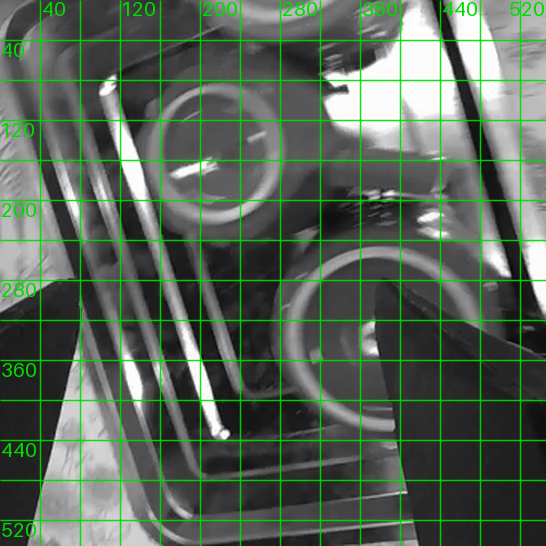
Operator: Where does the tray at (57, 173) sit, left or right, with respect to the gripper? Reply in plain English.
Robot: I'm going with left.
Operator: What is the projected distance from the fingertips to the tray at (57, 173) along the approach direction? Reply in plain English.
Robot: 163 millimetres forward.
